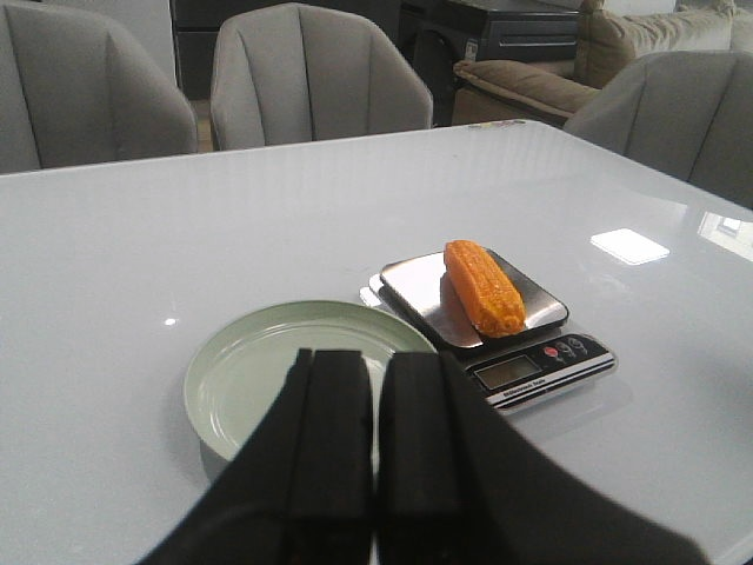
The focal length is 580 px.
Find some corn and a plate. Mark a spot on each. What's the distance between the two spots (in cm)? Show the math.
Corn: pixel (490, 297), depth: about 47.0 cm
Plate: pixel (237, 373), depth: about 46.1 cm
Offset in the image plane: about 21.2 cm
Depth offset = 47.0 - 46.1 = 0.9 cm
Total distance = sqrt(offset in the image plane^2 + depth offset^2) = sqrt(21.2^2 + 0.9^2) = 21.2 cm
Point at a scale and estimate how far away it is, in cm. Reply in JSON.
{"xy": [537, 364], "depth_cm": 48.1}
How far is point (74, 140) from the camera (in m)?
1.05
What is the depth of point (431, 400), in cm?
9.8
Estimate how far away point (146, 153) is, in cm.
106.2
